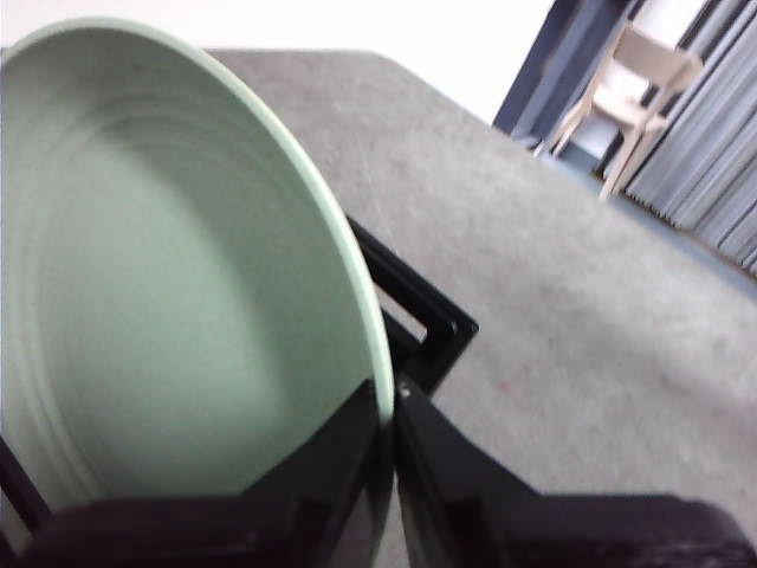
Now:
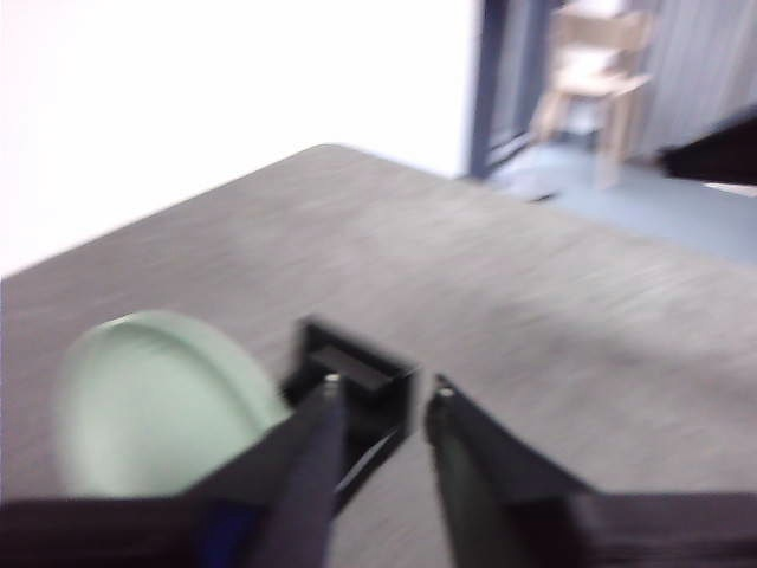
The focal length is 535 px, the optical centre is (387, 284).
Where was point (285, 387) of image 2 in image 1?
hidden
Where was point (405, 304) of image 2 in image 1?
[440, 249]
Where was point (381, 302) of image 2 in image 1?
[414, 237]
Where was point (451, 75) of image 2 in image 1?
[513, 37]
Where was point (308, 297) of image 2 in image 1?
hidden
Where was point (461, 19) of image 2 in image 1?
out of view
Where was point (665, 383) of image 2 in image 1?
[711, 424]
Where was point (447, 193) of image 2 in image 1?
[497, 149]
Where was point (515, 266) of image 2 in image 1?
[561, 248]
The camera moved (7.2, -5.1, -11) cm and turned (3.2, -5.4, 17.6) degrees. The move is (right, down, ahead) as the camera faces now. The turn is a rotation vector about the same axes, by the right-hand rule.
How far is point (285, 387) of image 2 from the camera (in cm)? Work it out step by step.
In image 1: hidden, so can't triangulate
Depth ≈ 48.8 cm
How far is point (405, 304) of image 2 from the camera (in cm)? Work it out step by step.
In image 1: (440, 249)
Lens distortion: small
Without the rotation = (440, 249) rotated by (-3.2, 5.4, -17.6) degrees = (482, 256)
Shift in x = 482 − 405 = 77 px
Pixels from centre = 482 − 387 = 95 px
Depth = (focal length × move right − pixels from centre × move ahead) ÷ shift = (535 × 7.2 − 95 × (-11)) ÷ 77 = (3852 − (-1045)) ÷ 77 = 4897 ÷ 77 = 63.6 cm
